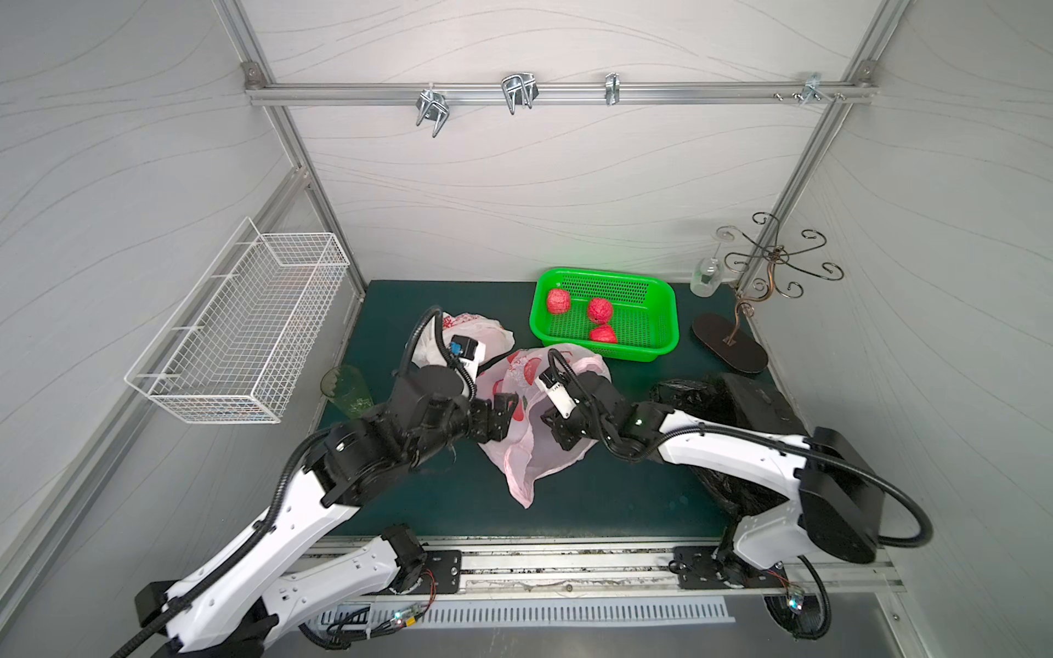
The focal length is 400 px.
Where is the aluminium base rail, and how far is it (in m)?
(524, 561), 0.767 m
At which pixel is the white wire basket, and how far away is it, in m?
(274, 293), 0.779 m
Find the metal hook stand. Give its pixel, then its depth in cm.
(777, 257), 85.8 cm
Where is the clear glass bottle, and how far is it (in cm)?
(707, 278), 97.8 cm
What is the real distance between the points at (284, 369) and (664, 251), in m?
1.006
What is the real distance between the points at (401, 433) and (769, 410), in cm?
76.7
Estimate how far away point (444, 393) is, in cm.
44.8
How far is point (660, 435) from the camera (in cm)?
57.1
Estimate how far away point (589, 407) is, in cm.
61.0
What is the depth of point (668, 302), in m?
1.078
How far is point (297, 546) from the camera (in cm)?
41.5
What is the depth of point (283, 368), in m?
0.616
